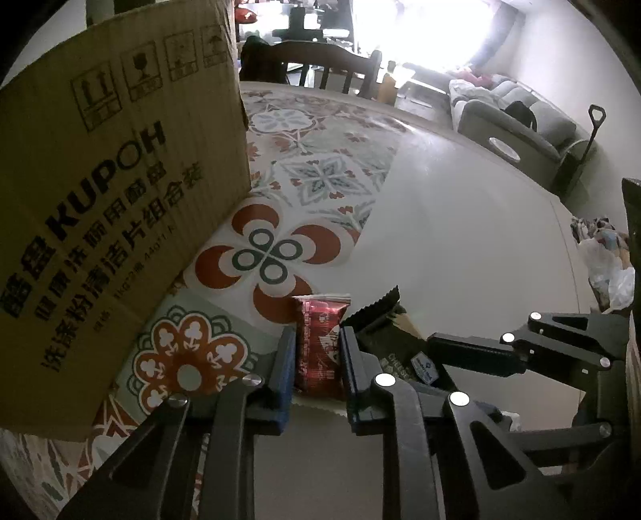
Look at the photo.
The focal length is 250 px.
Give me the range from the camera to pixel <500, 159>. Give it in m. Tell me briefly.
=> From the viewpoint of this photo, pixel <500, 159> is 0.282 m away.
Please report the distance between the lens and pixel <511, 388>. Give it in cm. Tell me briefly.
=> Pixel <511, 388> is at a depth of 11.5 cm.
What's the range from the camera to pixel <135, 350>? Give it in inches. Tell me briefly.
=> The distance between the lens and pixel <135, 350> is 4.6 in.
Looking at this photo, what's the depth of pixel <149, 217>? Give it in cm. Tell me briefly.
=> Relative to the camera, pixel <149, 217> sits at a depth of 9.8 cm.
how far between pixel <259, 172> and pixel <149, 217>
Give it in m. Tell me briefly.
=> Pixel <149, 217> lies at a distance from pixel <259, 172> of about 0.124 m.
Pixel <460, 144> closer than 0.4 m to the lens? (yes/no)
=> Yes
